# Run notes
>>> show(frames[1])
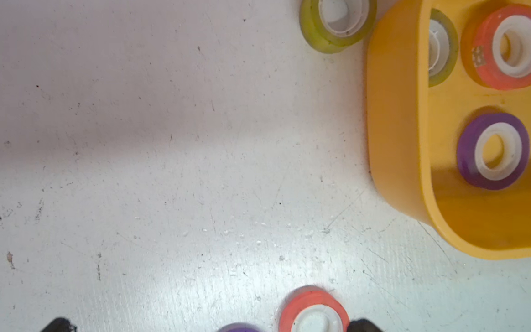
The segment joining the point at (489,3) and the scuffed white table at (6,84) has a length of 13 inches.
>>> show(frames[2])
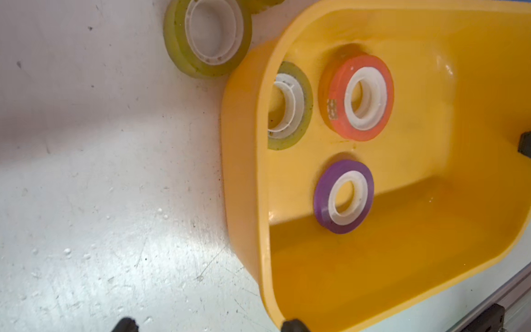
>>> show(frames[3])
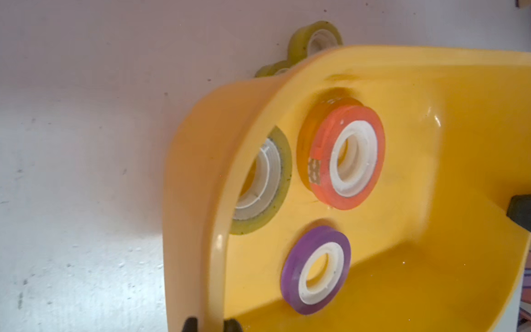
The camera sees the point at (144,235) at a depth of 8 inches.
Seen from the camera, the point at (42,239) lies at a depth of 7 inches.
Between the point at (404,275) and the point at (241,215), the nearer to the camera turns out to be the point at (241,215).
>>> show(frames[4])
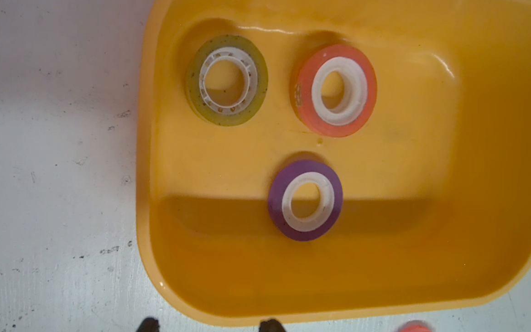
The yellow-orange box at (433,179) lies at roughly 11 inches from the camera.
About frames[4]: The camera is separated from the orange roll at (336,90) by 9 inches.
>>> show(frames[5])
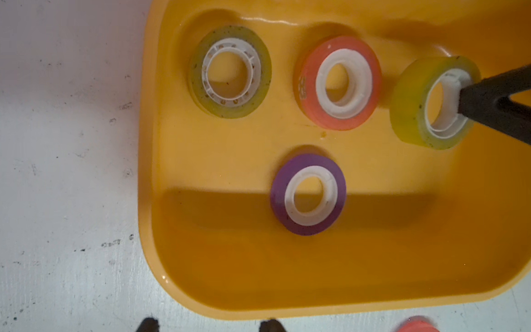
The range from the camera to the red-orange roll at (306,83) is 8 inches.
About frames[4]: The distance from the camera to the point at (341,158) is 9 inches.
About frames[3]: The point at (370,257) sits 10 inches from the camera.
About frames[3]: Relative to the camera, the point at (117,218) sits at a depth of 8 inches.
